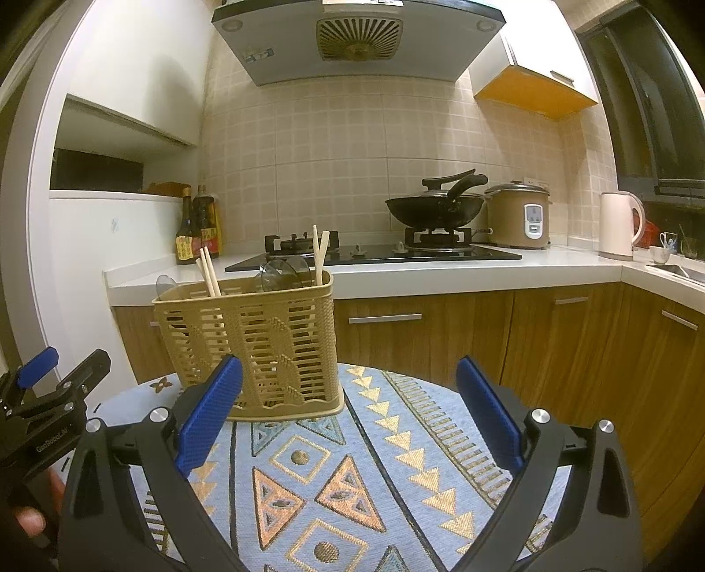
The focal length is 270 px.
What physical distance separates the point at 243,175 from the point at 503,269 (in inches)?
39.33

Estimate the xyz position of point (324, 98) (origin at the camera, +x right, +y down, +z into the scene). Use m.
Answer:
(-0.110, -0.782, 0.926)

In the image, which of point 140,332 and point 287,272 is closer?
point 287,272

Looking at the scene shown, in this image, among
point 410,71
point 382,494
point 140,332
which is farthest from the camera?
point 410,71

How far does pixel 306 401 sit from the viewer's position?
10.53 inches

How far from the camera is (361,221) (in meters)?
1.05

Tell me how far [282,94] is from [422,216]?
81.1 cm

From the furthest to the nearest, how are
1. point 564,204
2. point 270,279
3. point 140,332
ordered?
point 564,204 > point 140,332 > point 270,279

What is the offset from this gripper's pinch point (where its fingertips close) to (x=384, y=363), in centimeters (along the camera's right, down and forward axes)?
(6.8, 12.4, 42.2)

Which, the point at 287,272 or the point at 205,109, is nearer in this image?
the point at 287,272

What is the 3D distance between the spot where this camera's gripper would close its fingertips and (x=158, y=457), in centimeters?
9.8

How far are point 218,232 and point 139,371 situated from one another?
0.62 m

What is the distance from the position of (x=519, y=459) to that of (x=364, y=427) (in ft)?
0.74

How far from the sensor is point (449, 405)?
0.895 ft

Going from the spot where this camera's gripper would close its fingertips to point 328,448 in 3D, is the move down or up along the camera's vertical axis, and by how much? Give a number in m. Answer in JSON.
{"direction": "down", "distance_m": 0.119}

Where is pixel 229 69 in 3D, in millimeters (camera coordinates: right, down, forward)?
(-569, -1019, 861)

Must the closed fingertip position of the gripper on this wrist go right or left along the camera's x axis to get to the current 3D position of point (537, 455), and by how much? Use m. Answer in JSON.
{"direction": "right", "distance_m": 0.047}

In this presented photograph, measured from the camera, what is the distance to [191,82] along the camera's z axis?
748 millimetres

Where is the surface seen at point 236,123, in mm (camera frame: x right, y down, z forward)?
(-493, -703, 934)

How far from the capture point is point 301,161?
0.99 m

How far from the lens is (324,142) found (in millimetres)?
972

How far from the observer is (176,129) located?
74.7cm

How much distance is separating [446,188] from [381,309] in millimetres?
636

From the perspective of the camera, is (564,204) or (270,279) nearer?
(270,279)

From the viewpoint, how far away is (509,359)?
1.876 feet

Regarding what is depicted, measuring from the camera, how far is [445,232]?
0.78 meters

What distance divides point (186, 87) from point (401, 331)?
120.9 cm
